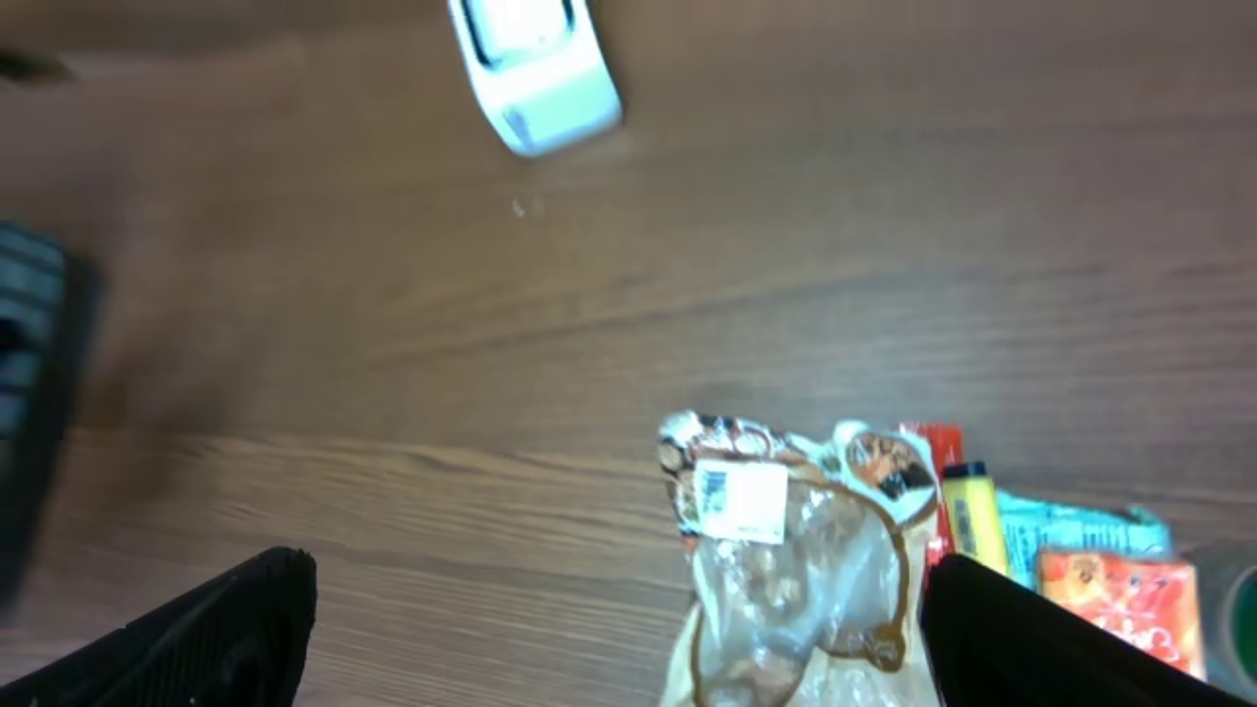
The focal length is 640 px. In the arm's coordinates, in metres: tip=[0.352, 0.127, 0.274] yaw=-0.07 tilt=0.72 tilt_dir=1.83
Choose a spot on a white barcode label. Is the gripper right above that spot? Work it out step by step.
White barcode label: pixel (745, 499)
Where the gripper would land: (757, 531)
Error right in the image ≈ -0.005 m
Error up in the image ≈ 0.016 m
Image right, in the arm's axes = (cos(yaw), sin(yaw)) = (cos(-0.07), sin(-0.07)) = (0.998, -0.070)
Image up, in the arm's axes = (-sin(yaw), cos(yaw)) = (0.070, 0.998)
Move = error right × image right + error up × image up = -0.005 × (0.998, -0.070) + 0.016 × (0.070, 0.998) = (-0.004, 0.016) m
New position = tip + move = (0.352, 0.127) + (-0.004, 0.016) = (0.348, 0.143) m
Length of the move = √((-0.004)² + 0.016²) = 0.016 m
Lined up (within 0.02 m)? 0.016 < 0.02, so yes
